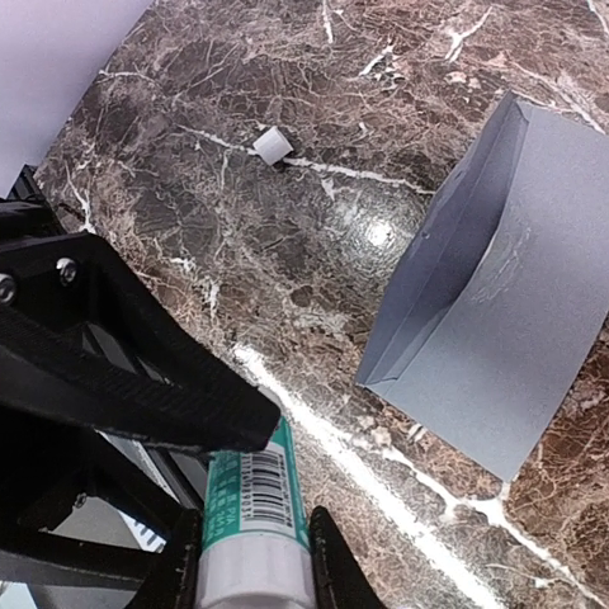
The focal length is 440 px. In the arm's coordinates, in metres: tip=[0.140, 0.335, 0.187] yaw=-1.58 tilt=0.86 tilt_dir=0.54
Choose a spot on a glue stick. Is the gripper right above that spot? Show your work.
Glue stick: at (255, 561)
Going straight down, the gripper lands at: (255, 526)
Gap right in the image ~ 0.013 m
Gap up in the image ~ 0.000 m
Image right, in the arm's axes = (cos(yaw), sin(yaw)) = (cos(-1.58), sin(-1.58)) = (-0.009, -1.000)
Image up, in the arm's axes = (-sin(yaw), cos(yaw)) = (1.000, -0.009)
Move = gap right * image right + gap up * image up = 0.013 * (-0.009, -1.000) + 0.000 * (1.000, -0.009) = (0.000, -0.013) m
New position = tip + move = (0.140, 0.335) + (0.000, -0.013) = (0.140, 0.322) m
Distance to move = sqrt(0.000**2 + (-0.013)**2) = 0.013 m
Lined up (within 0.02 m)? 0.013 < 0.02, so yes
